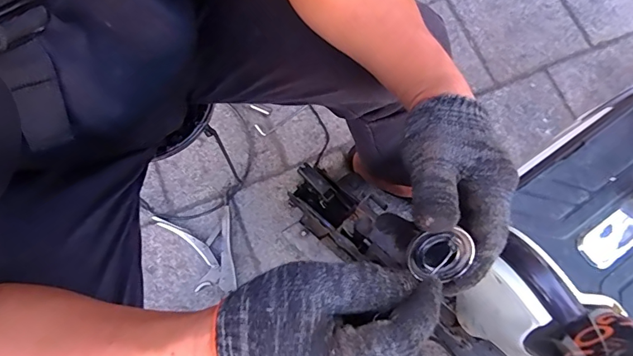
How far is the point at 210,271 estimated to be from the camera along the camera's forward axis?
2.809 feet

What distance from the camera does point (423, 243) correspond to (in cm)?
29.6

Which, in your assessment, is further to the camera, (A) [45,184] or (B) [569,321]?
(A) [45,184]

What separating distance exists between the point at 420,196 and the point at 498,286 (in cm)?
20.5

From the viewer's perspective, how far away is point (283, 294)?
0.842ft

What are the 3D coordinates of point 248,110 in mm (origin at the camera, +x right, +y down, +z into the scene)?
(-146, -146, 949)

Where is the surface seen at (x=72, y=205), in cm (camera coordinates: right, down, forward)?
(-24.5, 2.7, 44.5)

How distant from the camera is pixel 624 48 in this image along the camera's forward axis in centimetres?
100.0

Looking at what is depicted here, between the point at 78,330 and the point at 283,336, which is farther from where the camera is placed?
the point at 78,330

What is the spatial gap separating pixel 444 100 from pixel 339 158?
0.601 metres

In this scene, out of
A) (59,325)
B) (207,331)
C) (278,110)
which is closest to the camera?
(207,331)

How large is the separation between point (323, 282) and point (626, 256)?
499 mm

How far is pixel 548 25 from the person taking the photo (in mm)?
1010

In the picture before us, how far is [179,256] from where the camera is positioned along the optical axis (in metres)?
0.866

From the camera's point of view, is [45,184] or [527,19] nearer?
[45,184]

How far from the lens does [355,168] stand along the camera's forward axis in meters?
0.886

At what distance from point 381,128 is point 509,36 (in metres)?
0.633

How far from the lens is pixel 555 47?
99.6 centimetres

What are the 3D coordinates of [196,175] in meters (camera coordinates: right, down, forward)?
(-0.248, -0.005, 0.912)

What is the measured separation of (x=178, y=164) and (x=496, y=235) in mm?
738

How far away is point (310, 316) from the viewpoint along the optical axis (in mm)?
249

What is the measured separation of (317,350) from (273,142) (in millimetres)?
724

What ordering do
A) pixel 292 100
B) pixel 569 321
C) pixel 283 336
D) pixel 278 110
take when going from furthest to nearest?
pixel 278 110, pixel 292 100, pixel 569 321, pixel 283 336
